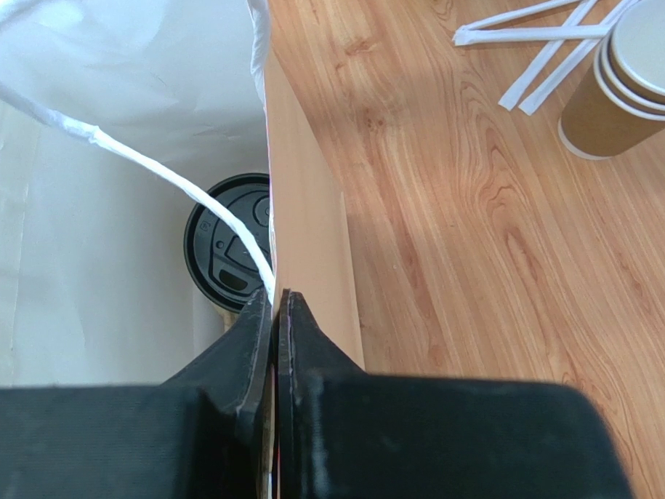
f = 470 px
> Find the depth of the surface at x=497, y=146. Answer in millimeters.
465 mm
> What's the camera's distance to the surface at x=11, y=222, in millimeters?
222 mm
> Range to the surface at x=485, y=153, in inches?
18.2 in
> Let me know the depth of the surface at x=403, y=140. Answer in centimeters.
46.6 cm
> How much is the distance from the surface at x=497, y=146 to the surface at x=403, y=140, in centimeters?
8.7 cm
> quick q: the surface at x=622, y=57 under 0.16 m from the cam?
no
